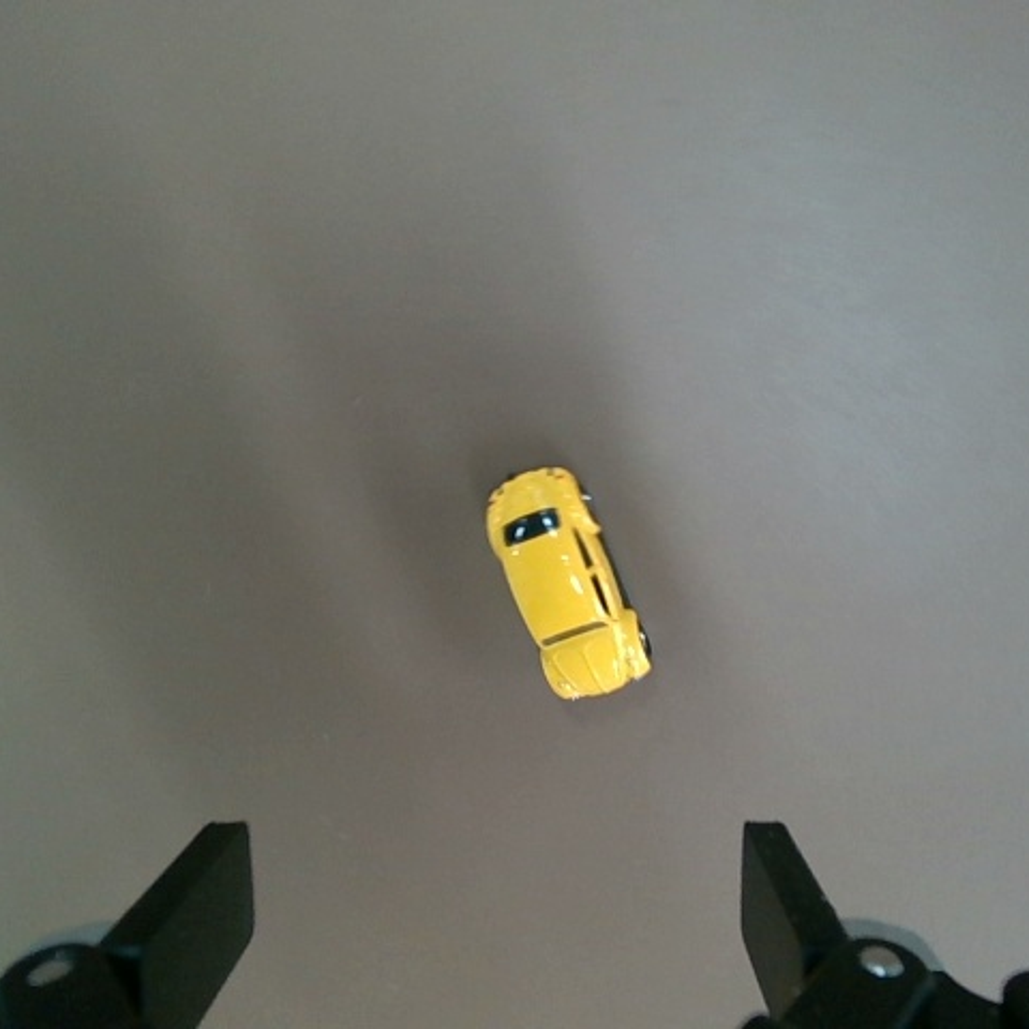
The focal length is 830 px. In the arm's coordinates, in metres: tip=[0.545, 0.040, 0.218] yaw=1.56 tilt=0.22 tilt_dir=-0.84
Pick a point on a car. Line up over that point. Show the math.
Car: pixel (567, 584)
Spot straight below the gripper: (602, 560)
Offset right in the picture ≈ -0.014 m
Offset up in the picture ≈ -0.007 m
Picture right, in the arm's axes = (cos(yaw), sin(yaw)) = (cos(1.56), sin(1.56)) = (0.011, 1.000)
Picture up, in the arm's axes = (-sin(yaw), cos(yaw)) = (-1.000, 0.011)
Move = offset right × picture right + offset up × picture up = -0.014 × (0.011, 1.000) + (-0.007) × (-1.000, 0.011) = (0.007, -0.014) m
New position = tip + move = (0.545, 0.040) + (0.007, -0.014) = (0.552, 0.026) m
Distance to move = √(0.007² + (-0.014)²) = 0.016 m
Lined up to begin with (within 0.02 m)? 0.016 < 0.02, so yes
